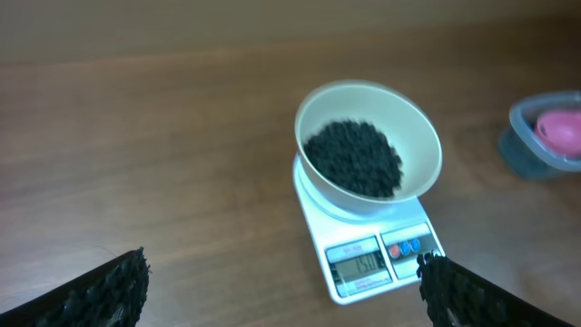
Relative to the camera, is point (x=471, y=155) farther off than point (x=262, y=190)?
Yes
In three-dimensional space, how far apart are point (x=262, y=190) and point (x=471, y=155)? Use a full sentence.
Point (x=262, y=190) and point (x=471, y=155) are 33.8cm apart.
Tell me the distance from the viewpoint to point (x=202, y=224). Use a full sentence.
In camera coordinates, point (x=202, y=224) has a depth of 36.5cm.
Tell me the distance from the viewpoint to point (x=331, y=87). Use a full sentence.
The z-distance from the camera to point (x=331, y=87) is 36.7cm.
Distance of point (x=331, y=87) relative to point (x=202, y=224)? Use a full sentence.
Point (x=202, y=224) and point (x=331, y=87) are 23.4cm apart.
